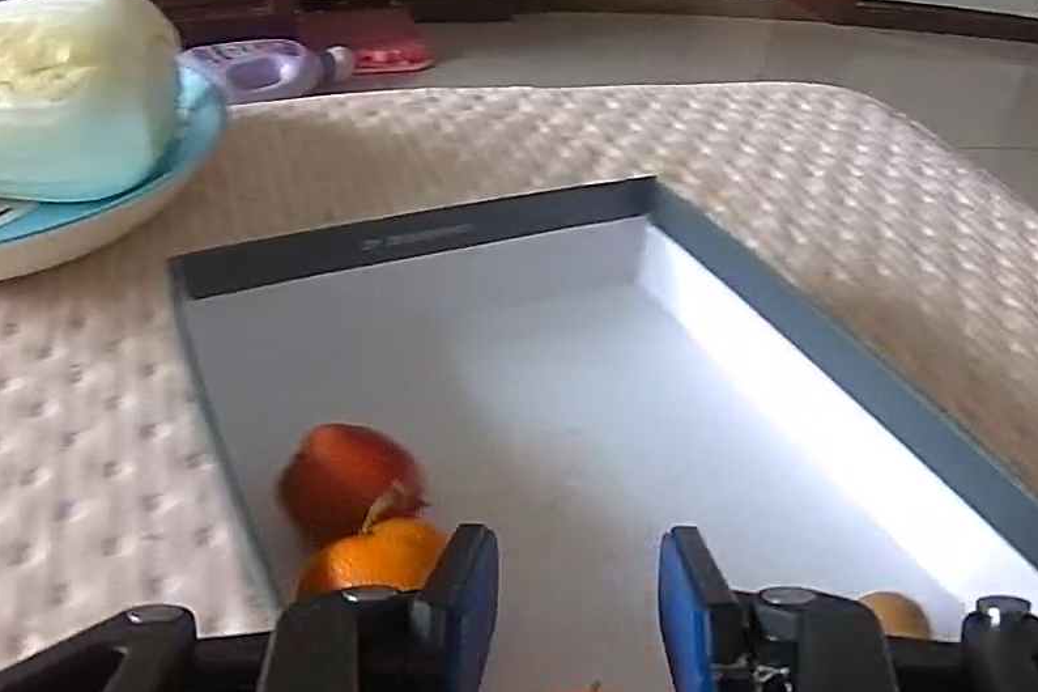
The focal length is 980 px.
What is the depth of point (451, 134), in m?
0.46
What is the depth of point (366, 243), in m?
0.30
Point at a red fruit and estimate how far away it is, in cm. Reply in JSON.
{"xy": [345, 479], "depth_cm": 22.0}
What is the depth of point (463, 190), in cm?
41.6
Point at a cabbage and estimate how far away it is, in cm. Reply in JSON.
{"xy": [47, 94], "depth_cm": 31.4}
